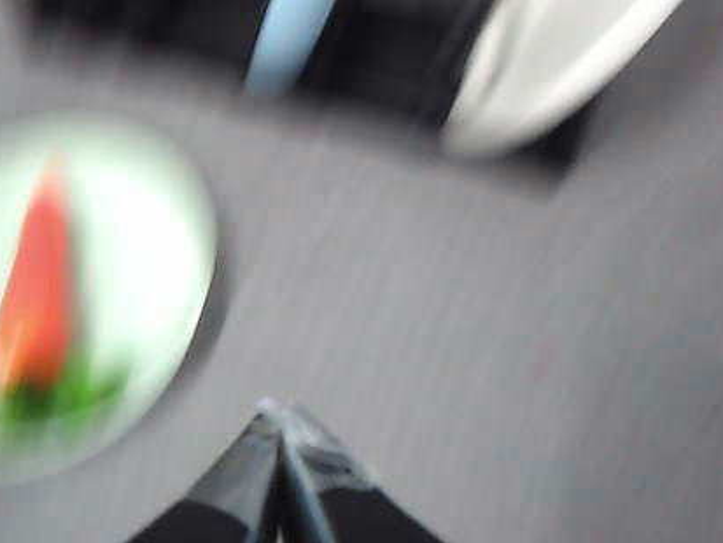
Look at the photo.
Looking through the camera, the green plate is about 51.7 cm away.
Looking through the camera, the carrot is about 42.8 cm away.
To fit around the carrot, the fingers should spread 3.6 cm.
